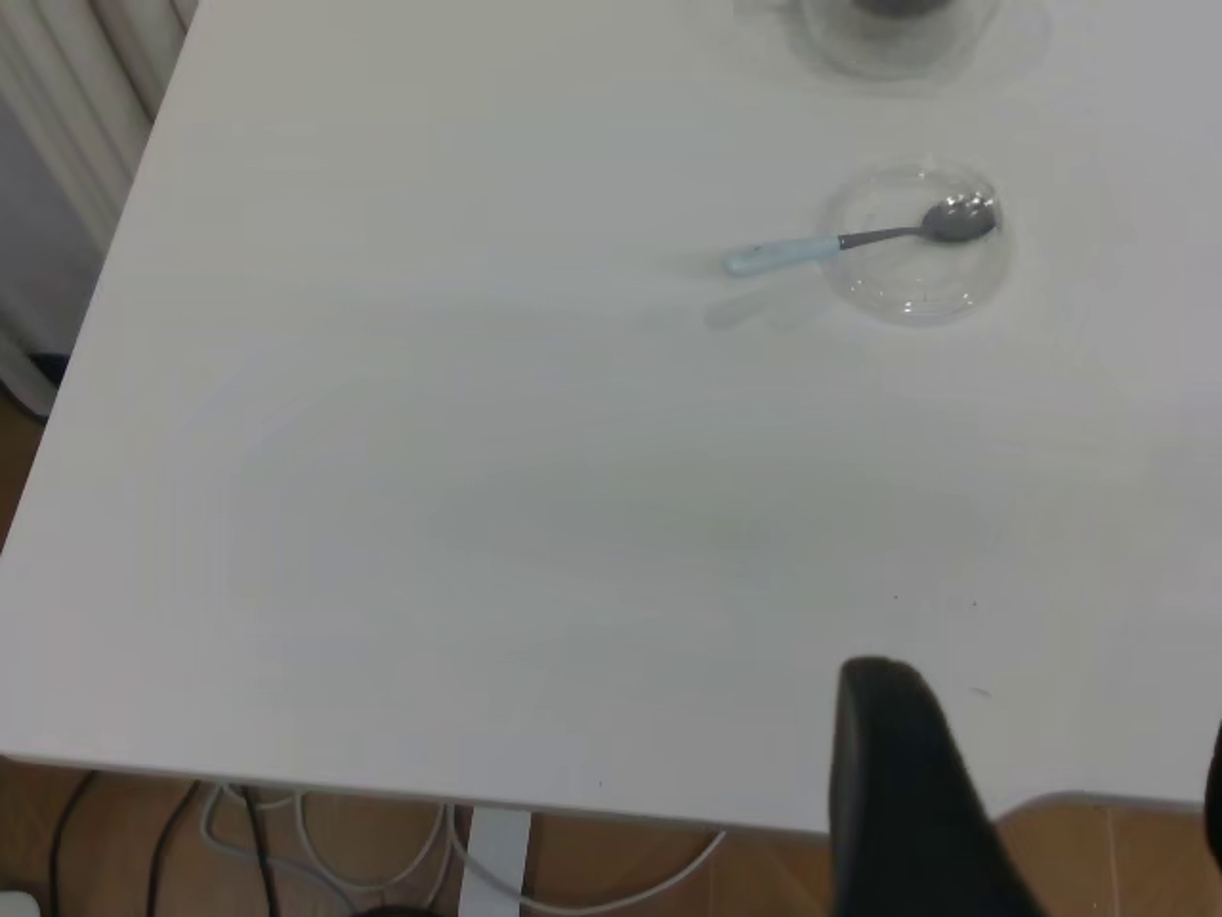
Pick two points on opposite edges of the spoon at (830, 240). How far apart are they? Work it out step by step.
Actual span ≈ 12.9 cm
Opposite edges: (724, 258), (995, 213)
Span in the image = √((995 - 724)² + (258 - 213)²) = 275 px
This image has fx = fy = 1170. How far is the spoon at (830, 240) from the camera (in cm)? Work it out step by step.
Depth = focal length × actual span / span in the image = 1170 × 12.9 / 275 = 54.9 cm
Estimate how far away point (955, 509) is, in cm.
49.8
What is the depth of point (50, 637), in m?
0.49
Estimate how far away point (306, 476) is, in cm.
51.5
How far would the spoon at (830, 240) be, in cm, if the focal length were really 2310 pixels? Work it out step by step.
Depth = focal length × actual span / span in the image = 2310 × 12.9 / 275 = 108.4 cm
